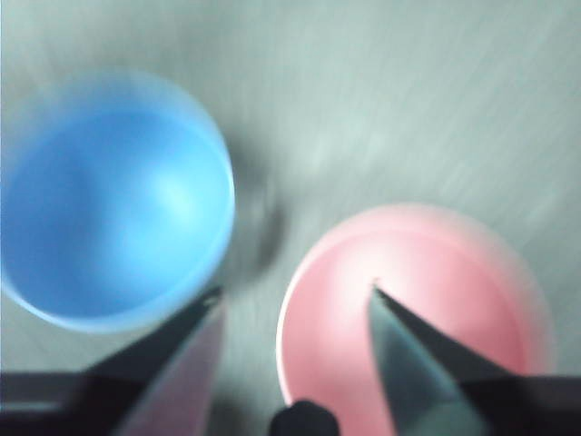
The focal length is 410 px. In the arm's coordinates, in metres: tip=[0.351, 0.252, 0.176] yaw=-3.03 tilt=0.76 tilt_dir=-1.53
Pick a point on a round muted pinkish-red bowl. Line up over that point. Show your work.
Round muted pinkish-red bowl: pixel (445, 282)
Where the gripper would land: (283, 332)
Error right in the image ≈ 0.115 m
Error up in the image ≈ 0.040 m
Image right, in the arm's axes = (cos(yaw), sin(yaw)) = (cos(-3.03), sin(-3.03)) = (-0.994, -0.111)
Image up, in the arm's axes = (-sin(yaw), cos(yaw)) = (0.111, -0.994)
Move = error right × image right + error up × image up = 0.115 × (-0.994, -0.111) + 0.040 × (0.111, -0.994) = (-0.110, -0.053) m
Goal = tip + move = (0.351, 0.252) + (-0.110, -0.053) = (0.241, 0.199) m
Length of the move = √((-0.110)² + (-0.053)²) = 0.122 m
Lined up already (within 0.02 m)? 0.122 ≥ 0.02, so no
